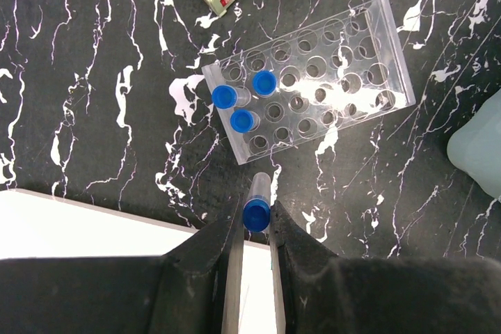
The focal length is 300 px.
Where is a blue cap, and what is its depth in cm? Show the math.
Position in the image: (257, 209)
Opposite edges: (256, 199), (256, 231)
Span in pixels = 231 − 199 = 32 px
Physical span ≈ 1.4 cm
Distance = focal length × physical span / span in pixels = 300 × 1.4 / 32 = 13.1 cm
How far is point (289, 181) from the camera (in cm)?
25.9
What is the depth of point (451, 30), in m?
0.226
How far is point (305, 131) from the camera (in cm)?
24.7
